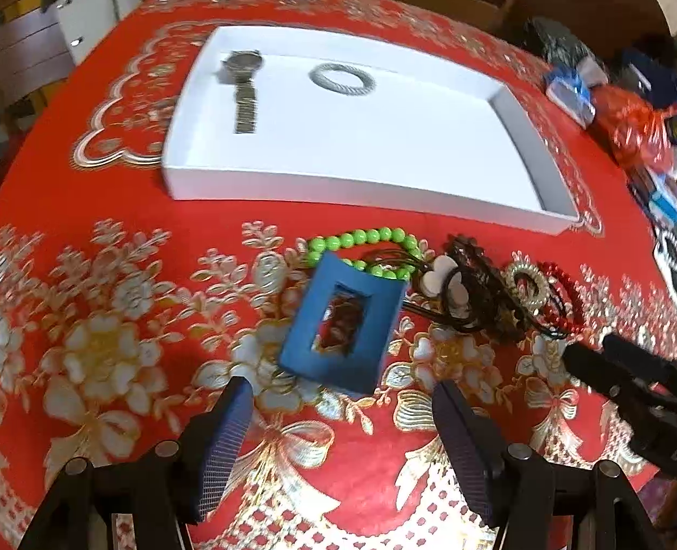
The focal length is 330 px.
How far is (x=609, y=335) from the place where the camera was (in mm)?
177

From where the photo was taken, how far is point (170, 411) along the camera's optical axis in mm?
146

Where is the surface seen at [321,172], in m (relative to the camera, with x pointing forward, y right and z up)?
(0.231, -0.012, 0.074)

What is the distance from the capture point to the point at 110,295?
0.162 meters

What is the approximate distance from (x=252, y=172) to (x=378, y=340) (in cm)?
11.7

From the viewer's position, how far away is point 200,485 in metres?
0.063

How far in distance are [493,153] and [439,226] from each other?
13.9 cm

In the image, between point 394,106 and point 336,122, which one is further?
point 394,106

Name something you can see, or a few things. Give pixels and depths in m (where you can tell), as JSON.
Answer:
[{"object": "white tray", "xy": [530, 130], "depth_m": 0.306}, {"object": "wristwatch", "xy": [244, 92], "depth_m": 0.249}, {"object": "silver bracelet", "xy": [342, 79]}, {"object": "green bead bracelet", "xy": [361, 252]}]

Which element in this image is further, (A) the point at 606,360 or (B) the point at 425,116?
(B) the point at 425,116

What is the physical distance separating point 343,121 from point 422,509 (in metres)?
0.287

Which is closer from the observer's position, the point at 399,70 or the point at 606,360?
the point at 606,360

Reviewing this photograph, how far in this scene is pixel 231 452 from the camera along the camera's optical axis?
0.088 m

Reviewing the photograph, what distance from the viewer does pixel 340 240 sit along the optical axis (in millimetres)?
205

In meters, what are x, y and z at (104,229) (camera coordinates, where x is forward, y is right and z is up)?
(0.177, -0.152, 0.034)

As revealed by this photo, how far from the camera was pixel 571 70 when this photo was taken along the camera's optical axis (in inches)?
17.73

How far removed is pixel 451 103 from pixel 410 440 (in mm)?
338

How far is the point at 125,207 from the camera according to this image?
187 mm
